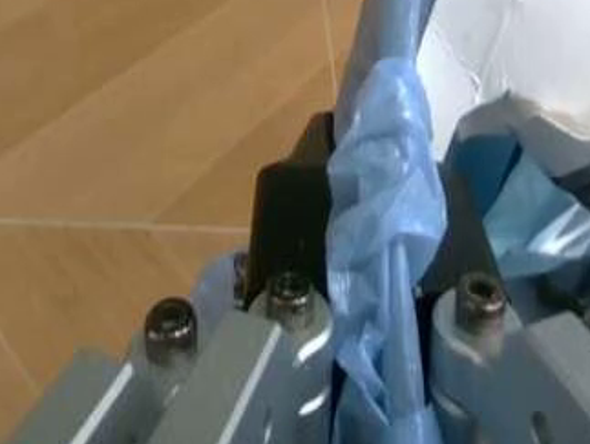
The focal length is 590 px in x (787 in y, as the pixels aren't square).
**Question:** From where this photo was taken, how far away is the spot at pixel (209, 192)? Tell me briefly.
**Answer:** Around 59.5 centimetres.

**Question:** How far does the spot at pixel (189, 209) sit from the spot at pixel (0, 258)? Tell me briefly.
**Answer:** Roughly 16.9 centimetres.

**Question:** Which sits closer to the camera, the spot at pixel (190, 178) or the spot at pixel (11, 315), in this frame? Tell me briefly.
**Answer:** the spot at pixel (11, 315)

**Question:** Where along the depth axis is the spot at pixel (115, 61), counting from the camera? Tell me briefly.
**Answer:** Somewhere near 66.5 centimetres.

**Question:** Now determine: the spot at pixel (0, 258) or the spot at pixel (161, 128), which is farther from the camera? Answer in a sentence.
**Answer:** The spot at pixel (161, 128) sits farther back.

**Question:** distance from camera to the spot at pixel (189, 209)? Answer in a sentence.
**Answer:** Its depth is about 58.3 centimetres.

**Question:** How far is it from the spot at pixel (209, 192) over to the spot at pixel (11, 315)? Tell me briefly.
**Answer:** Estimated: 19.4 centimetres.

